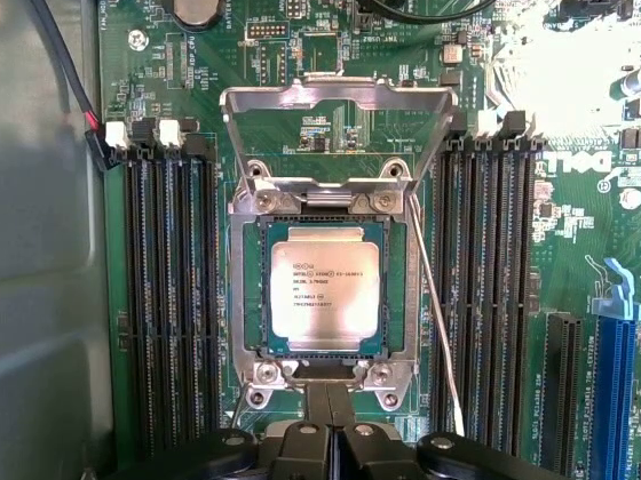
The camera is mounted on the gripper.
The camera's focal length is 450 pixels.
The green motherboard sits 18 cm from the camera.
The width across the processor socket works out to 4 cm.
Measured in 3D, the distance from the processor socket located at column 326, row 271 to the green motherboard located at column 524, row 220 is 8 cm.
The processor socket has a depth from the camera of 18 cm.
